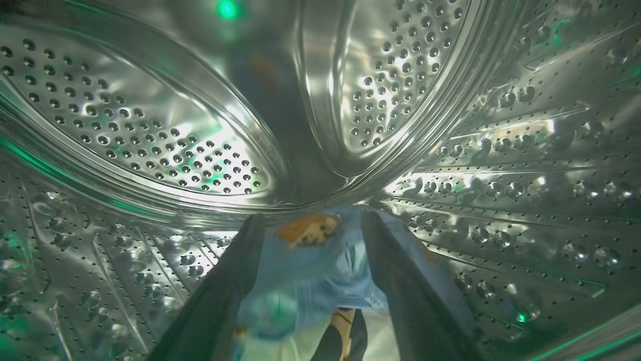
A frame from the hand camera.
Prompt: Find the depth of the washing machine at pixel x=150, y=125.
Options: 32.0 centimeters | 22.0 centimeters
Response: 22.0 centimeters

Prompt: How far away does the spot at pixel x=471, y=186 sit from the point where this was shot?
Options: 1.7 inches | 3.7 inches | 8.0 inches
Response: 8.0 inches

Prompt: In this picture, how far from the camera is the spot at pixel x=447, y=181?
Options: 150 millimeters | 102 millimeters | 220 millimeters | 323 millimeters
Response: 220 millimeters

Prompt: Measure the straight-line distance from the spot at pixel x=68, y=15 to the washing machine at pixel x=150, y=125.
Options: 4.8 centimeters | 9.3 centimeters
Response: 9.3 centimeters

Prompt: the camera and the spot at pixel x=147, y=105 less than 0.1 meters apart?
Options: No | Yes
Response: No

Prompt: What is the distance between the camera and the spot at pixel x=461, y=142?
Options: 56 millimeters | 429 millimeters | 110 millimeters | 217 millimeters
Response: 217 millimeters

